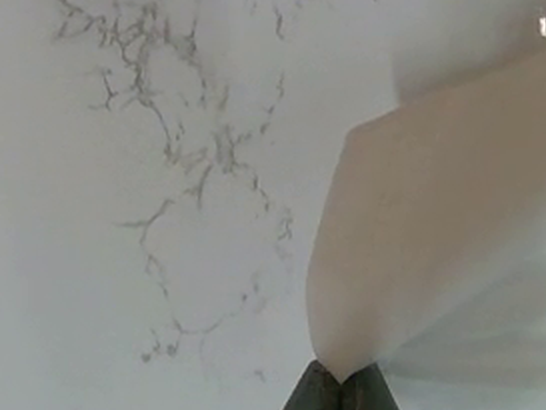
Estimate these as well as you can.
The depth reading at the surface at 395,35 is seventeen centimetres.
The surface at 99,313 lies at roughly twenty-three centimetres from the camera.
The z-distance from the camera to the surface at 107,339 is twenty-three centimetres.
